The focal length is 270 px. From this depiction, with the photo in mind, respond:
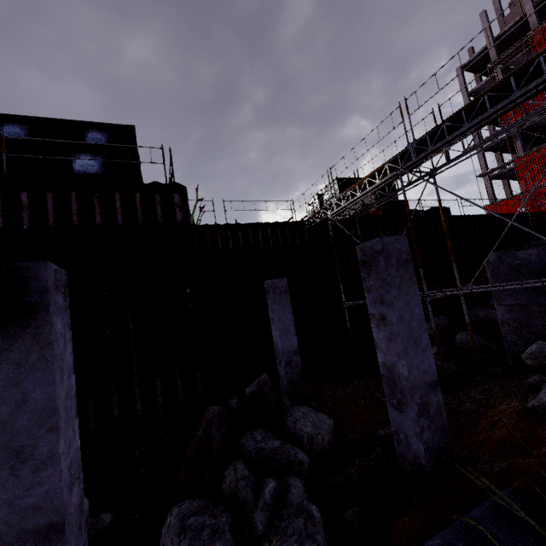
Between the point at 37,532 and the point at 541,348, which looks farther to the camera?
the point at 541,348

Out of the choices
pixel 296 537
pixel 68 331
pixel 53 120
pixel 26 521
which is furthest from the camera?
pixel 53 120

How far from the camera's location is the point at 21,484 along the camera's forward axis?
244cm

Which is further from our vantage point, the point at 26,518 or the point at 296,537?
the point at 296,537

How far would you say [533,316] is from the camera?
7492 mm

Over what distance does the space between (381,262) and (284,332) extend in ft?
16.8

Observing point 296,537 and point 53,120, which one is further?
point 53,120

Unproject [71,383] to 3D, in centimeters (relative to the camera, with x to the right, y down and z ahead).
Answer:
(-225, 123, 305)

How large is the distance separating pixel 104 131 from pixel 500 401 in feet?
54.7

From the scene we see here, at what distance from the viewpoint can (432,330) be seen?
1236 centimetres

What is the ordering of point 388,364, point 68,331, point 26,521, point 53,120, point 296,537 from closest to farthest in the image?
point 26,521, point 68,331, point 296,537, point 388,364, point 53,120

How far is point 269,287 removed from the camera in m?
9.21

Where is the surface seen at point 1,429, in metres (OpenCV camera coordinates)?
(-2.44, 1.40, 2.45)

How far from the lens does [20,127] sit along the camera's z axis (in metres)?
11.1

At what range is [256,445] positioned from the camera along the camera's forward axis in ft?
16.5

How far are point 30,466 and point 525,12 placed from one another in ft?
171

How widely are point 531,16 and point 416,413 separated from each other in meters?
47.8

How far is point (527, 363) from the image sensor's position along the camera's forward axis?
5.66 meters

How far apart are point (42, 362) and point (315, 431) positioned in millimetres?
5318

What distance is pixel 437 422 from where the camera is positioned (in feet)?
14.0

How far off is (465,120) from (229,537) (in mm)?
9405

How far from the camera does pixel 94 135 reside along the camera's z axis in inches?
476

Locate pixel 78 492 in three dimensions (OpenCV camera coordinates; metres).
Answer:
(-2.07, 2.34, 2.91)
